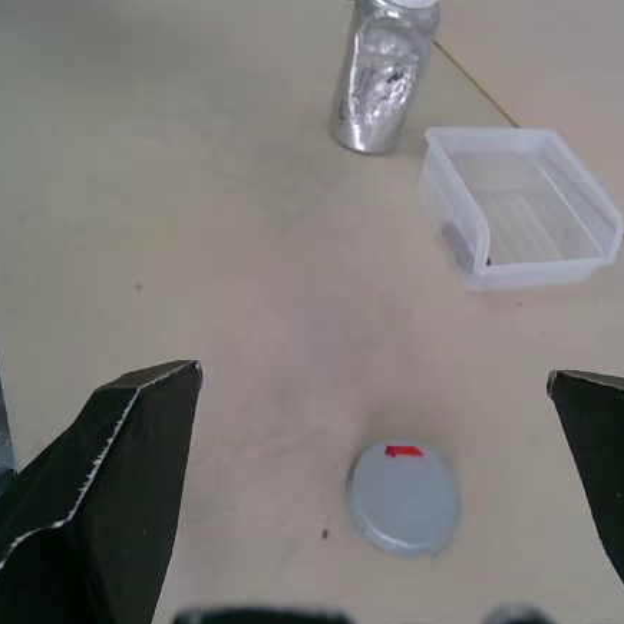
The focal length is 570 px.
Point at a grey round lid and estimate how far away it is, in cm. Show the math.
Position in the image: (403, 492)
Edge pixels: (347, 498), (459, 498)
Size in pixels = 459 - 347 = 112 px
True size ≈ 4.8 cm
Distance from the camera = focal length · true size / size in pixels = 570 · 4.8 / 112 = 24.4 cm
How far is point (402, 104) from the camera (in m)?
0.366
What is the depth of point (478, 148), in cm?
35.9
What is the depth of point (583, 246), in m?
0.351
